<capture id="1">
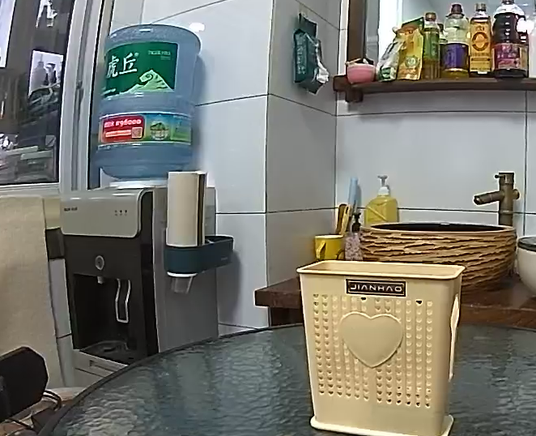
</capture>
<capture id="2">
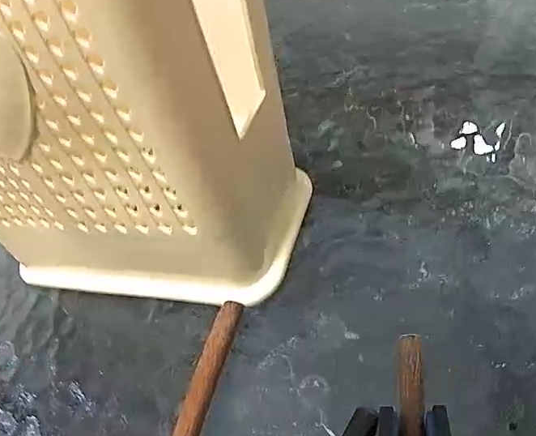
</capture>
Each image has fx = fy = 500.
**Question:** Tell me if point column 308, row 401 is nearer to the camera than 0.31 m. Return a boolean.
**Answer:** true

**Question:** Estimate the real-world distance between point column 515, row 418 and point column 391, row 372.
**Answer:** About 0.04 m.

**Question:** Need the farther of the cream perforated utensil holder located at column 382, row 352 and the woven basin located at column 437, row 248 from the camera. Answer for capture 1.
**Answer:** The farther one is the woven basin.

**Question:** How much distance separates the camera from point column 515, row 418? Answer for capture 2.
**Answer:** The camera is 0.12 m from point column 515, row 418.

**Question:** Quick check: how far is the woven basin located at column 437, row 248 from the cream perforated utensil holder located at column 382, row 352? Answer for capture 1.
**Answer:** About 0.64 m apart.

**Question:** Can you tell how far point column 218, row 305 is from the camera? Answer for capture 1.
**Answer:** Looks like 1.35 m.

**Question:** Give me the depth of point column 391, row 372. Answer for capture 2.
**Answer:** It's roughly 0.14 m from the lens.

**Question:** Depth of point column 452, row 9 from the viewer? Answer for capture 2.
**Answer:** That's 0.28 m.

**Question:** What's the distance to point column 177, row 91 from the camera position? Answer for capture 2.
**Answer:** About 0.11 m from the camera.

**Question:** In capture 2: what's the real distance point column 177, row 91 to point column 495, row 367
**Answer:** The distance is about 0.11 m.

